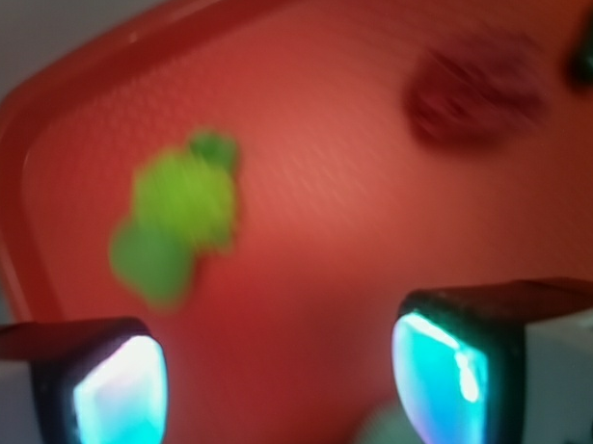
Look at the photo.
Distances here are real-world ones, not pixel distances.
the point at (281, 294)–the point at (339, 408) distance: 6.3 cm
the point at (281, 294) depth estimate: 14.9 cm
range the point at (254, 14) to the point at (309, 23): 2.6 cm
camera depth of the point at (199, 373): 15.0 cm
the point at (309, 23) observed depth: 14.5 cm
